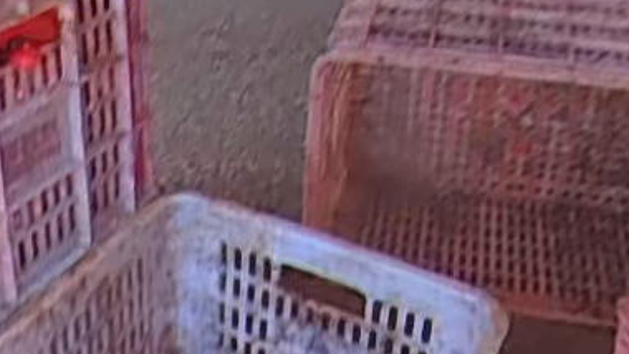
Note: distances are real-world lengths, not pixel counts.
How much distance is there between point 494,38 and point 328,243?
17.25 inches

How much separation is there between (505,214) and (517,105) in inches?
6.51

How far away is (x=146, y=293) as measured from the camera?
98.0cm

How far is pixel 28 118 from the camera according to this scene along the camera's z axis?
77.8 centimetres

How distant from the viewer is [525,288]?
135.1cm

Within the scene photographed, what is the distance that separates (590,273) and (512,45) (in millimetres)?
366

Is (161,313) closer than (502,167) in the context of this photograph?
Yes

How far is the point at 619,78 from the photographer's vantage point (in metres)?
1.147

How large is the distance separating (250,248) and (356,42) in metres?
0.376

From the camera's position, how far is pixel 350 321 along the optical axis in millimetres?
951

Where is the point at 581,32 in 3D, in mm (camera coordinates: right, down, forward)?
(333, -182, 1253)

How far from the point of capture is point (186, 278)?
3.354 feet

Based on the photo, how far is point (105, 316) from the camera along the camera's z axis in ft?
3.006

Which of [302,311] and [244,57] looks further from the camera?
[244,57]

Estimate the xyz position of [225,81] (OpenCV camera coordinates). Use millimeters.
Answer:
(-176, -189, 1941)

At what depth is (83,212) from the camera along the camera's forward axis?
0.882 m

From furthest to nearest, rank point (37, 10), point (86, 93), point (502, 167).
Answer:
point (502, 167) > point (86, 93) > point (37, 10)

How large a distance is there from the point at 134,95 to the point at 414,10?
1.666 feet

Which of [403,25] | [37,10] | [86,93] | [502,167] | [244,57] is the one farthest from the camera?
[244,57]

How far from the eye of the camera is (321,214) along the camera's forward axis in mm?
1410

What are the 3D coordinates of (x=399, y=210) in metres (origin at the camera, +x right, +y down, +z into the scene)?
(0.127, 0.050, 1.493)

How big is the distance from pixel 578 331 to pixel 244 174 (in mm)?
593
